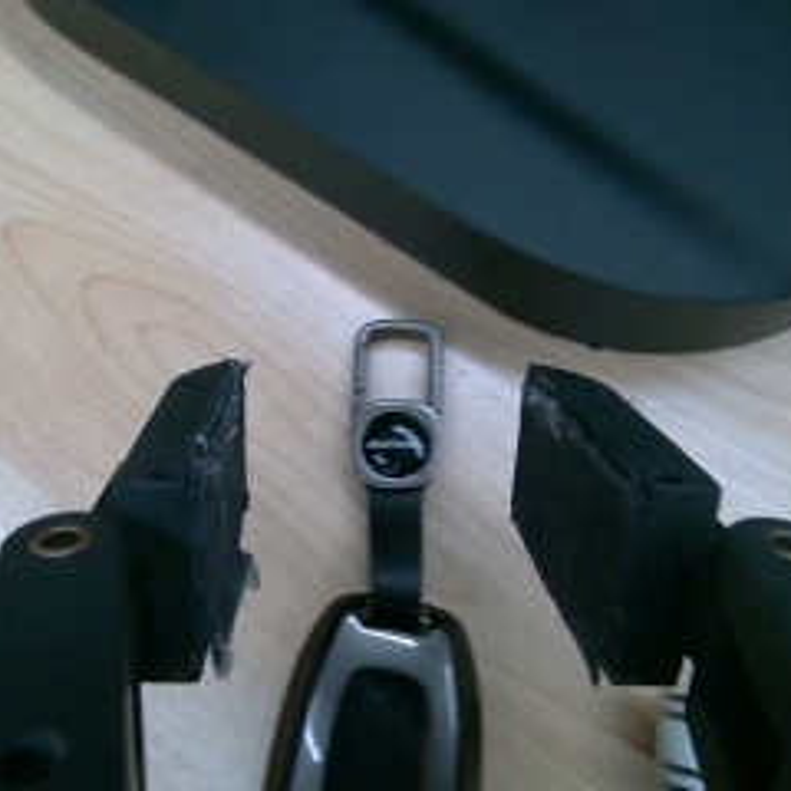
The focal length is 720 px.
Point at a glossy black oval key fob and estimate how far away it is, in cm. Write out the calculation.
Location: (380, 710)
Edges: (288, 692), (476, 692)
Size in the image = 476 − 288 = 188 px
Physical size ≈ 3.7 cm
Depth = focal length × physical size ÷ size in the image = 720 × 3.7 ÷ 188 = 14.2 cm
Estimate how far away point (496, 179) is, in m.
0.189
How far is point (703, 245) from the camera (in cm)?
17.9
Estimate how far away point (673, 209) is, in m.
0.183
